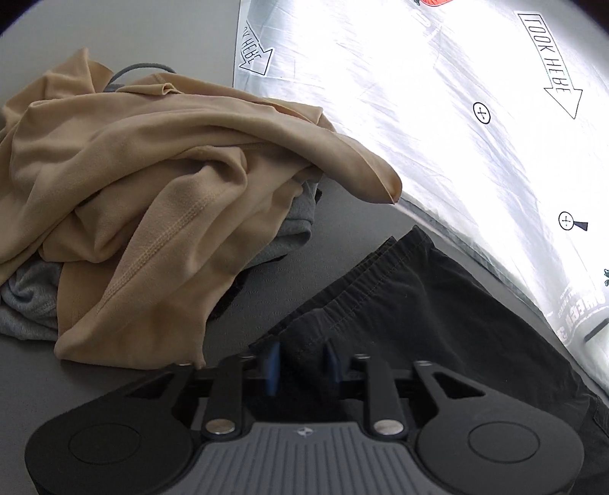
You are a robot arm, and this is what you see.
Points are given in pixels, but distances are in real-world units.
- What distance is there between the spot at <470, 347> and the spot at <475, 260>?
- ~0.202 m
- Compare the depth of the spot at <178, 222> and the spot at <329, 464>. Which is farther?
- The spot at <178, 222>
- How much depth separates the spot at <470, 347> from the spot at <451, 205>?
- ~0.130 m
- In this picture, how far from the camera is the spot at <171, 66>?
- ~0.295 m
